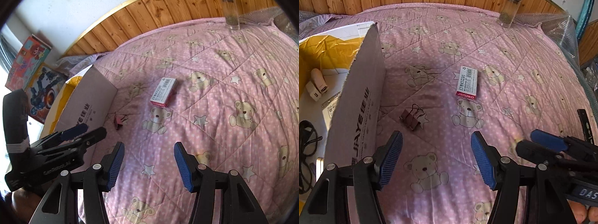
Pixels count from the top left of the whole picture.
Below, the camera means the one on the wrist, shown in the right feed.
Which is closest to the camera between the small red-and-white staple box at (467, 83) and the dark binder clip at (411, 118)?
the dark binder clip
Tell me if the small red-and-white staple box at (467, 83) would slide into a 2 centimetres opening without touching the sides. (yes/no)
no
